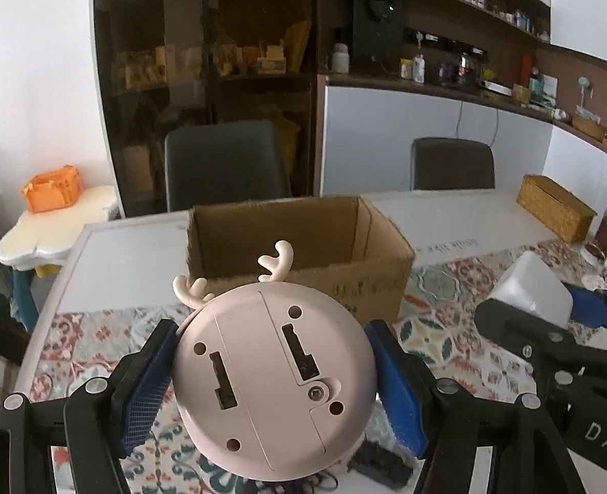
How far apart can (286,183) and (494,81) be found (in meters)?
1.677

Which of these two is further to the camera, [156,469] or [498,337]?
[156,469]

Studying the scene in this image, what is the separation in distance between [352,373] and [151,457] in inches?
11.92

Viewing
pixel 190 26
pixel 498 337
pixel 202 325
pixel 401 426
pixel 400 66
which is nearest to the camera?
pixel 401 426

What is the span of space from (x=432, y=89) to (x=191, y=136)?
989mm

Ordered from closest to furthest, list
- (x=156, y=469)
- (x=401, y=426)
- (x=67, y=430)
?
(x=67, y=430) < (x=401, y=426) < (x=156, y=469)

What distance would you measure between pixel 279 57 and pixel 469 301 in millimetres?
1124

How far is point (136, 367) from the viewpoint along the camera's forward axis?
0.076 metres

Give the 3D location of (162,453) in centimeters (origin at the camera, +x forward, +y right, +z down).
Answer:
(25.7, -14.4, 22.4)

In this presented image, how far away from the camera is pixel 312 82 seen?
1108mm

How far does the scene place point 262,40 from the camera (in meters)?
1.044

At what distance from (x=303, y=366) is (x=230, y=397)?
0.025m

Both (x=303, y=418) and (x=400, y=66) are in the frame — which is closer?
(x=303, y=418)

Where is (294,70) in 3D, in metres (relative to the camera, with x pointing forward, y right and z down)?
(1.091, -0.020, -0.689)

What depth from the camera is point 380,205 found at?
743 mm

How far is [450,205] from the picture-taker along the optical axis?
0.771m

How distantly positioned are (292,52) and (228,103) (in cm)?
33.8

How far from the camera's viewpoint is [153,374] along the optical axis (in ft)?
0.261

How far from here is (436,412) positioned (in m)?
0.069

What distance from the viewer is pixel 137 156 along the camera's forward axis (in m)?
1.137

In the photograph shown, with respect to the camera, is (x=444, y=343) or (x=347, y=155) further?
(x=347, y=155)

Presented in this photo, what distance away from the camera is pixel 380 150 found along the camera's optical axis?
3.985 ft

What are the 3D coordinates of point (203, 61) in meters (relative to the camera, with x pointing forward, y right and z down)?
(0.987, -0.360, -0.700)
